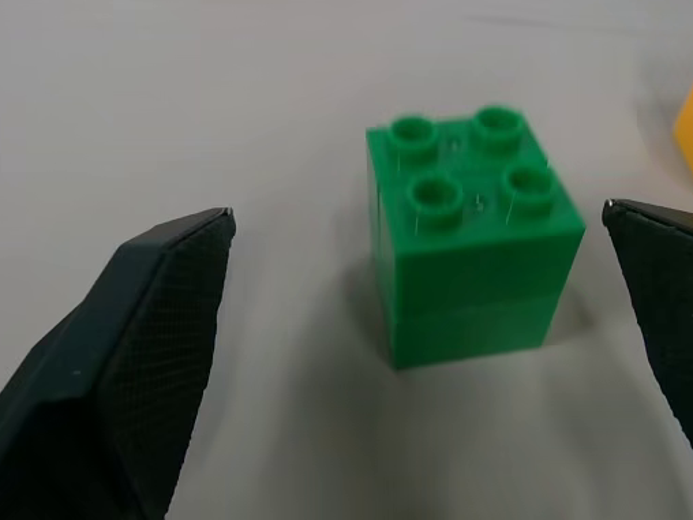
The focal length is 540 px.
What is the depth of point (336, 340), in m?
0.11
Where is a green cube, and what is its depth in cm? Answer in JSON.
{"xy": [479, 227], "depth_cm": 9.0}
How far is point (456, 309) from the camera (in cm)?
9.8
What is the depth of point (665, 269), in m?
0.08
